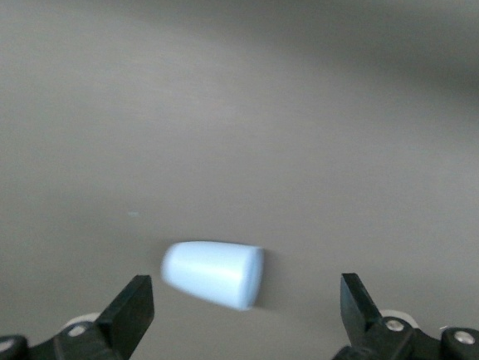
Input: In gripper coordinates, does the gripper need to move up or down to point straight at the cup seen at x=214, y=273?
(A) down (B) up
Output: (A) down
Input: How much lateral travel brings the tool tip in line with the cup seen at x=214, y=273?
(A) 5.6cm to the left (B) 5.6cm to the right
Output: (A) 5.6cm to the left
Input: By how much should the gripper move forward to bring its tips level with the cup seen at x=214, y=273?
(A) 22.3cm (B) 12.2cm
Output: (A) 22.3cm
